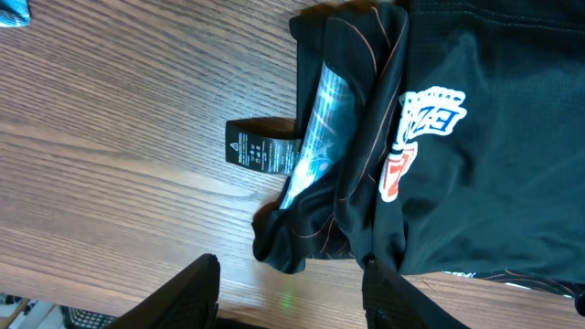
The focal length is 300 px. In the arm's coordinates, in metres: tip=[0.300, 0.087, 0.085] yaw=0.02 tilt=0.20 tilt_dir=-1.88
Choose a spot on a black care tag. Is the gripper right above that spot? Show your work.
Black care tag: at (267, 154)
Spot straight below the gripper: (302, 131)
Offset right in the picture ≈ -0.021 m
Offset up in the picture ≈ -0.017 m
Picture right, in the arm's axes = (cos(yaw), sin(yaw)) = (cos(0.02), sin(0.02)) = (1.000, 0.020)
Picture up, in the arm's axes = (-sin(yaw), cos(yaw)) = (-0.020, 1.000)
Move = offset right × picture right + offset up × picture up = -0.021 × (1.000, 0.020) + (-0.017) × (-0.020, 1.000) = (-0.021, -0.017) m
New position = tip + move = (0.300, 0.087) + (-0.021, -0.017) = (0.279, 0.070) m
Distance to move = √((-0.021)² + (-0.017)²) = 0.027 m
Lined up (within 0.02 m)? 0.027 ≥ 0.02, so no
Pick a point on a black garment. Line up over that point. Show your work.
Black garment: at (484, 215)
Spot straight below the gripper: (302, 131)
Offset right in the picture ≈ 0.113 m
Offset up in the picture ≈ -0.047 m
Picture right, in the arm's axes = (cos(yaw), sin(yaw)) = (cos(0.02), sin(0.02)) = (1.000, 0.020)
Picture up, in the arm's axes = (-sin(yaw), cos(yaw)) = (-0.020, 1.000)
Move = offset right × picture right + offset up × picture up = 0.113 × (1.000, 0.020) + (-0.047) × (-0.020, 1.000) = (0.114, -0.045) m
New position = tip + move = (0.300, 0.087) + (0.114, -0.045) = (0.414, 0.042) m
Distance to move = √(0.114² + (-0.045)²) = 0.123 m
Lined up before the move (within 0.02 m)? 0.123 ≥ 0.02, so no
